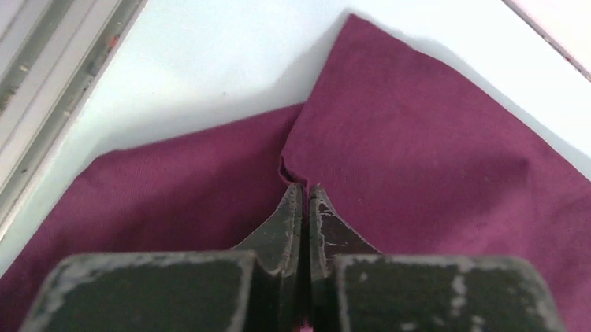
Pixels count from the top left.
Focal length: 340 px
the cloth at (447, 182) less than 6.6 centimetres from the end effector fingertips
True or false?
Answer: false
